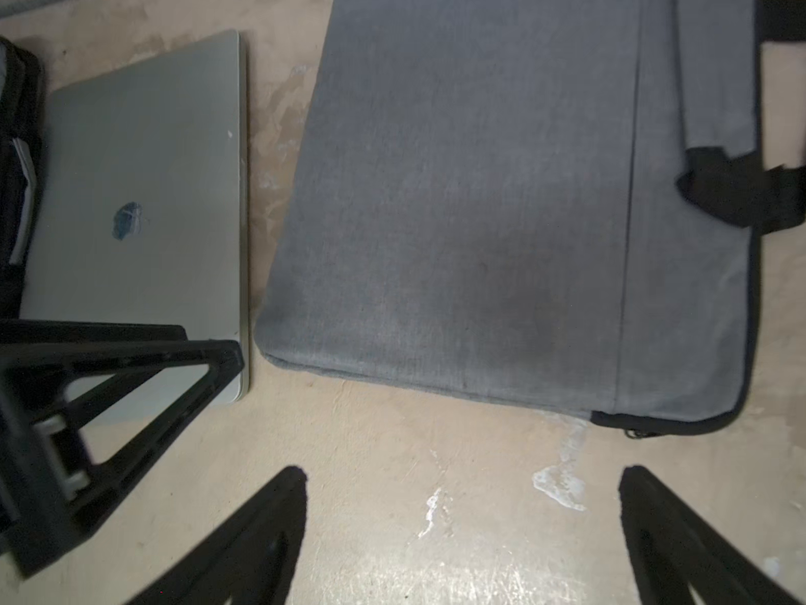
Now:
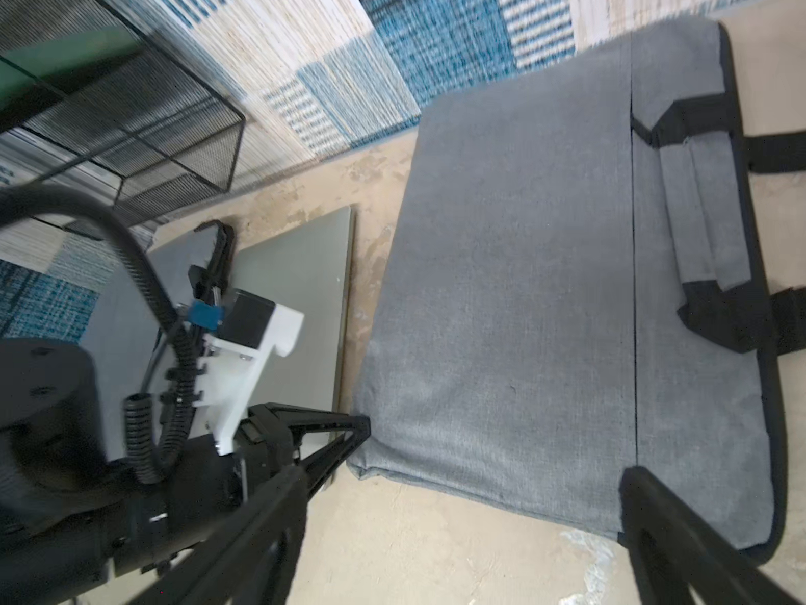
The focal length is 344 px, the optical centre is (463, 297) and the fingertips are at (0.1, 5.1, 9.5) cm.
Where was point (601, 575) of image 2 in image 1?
[575, 445]
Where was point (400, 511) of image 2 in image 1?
[345, 411]
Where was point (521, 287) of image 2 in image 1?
[496, 144]
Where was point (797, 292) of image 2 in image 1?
[785, 171]
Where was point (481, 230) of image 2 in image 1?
[445, 67]
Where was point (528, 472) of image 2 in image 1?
[499, 356]
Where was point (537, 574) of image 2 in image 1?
[508, 453]
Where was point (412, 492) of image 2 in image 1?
[358, 389]
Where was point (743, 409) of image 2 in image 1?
[730, 287]
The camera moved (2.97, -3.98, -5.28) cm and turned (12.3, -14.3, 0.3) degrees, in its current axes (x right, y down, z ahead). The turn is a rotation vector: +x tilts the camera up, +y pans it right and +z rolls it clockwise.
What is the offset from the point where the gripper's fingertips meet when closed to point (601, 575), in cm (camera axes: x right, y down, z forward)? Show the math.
Same point in image 1: (575, 445)
Lens distortion: small
Without the rotation = (575, 445) rotated by (-12.3, 14.3, -0.3) degrees = (708, 572)
Shift in x = 708 - 601 = 107 px
Pixels from centre = 708 - 463 = 245 px
Depth = (focal length * move right - pixels from centre * move ahead) / shift = (344 * 2.97 - 245 * (-5.28)) / 107 = (1021.68 - (-1293.6)) / 107 = 2315.28 / 107 = 21.6 cm
Right of the camera: about 8.7 cm
Down from the camera: about 16.4 cm
From the fingertips = (right, down, depth) - fingertips = (8.7, 16.4, 21.6) - (0.1, 5.1, 9.5) = (8.6, 11.3, 12.1) cm
Between the fingers? no
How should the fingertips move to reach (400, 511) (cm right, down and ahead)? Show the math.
Same point in image 1: (345, 411)
Lens distortion: small
Without the rotation = (345, 411) rotated by (-12.3, 14.3, -0.3) degrees = (429, 492)
Shift in x = 429 - 400 = 29 px
Pixels from centre = 429 - 463 = -34 px
Depth = (focal length * move right - pixels from centre * move ahead) / shift = (344 * 2.97 - (-34) * (-5.28)) / 29 = (1021.68 - 179.52) / 29 = 842.16 / 29 = 29.0 cm
Right of the camera: about -5.4 cm
Down from the camera: about 16.9 cm
From the fingertips = (right, down, depth) - fingertips = (-5.4, 16.9, 29.0) - (0.1, 5.1, 9.5) = (-5.5, 11.8, 19.5) cm
Between the fingers? no
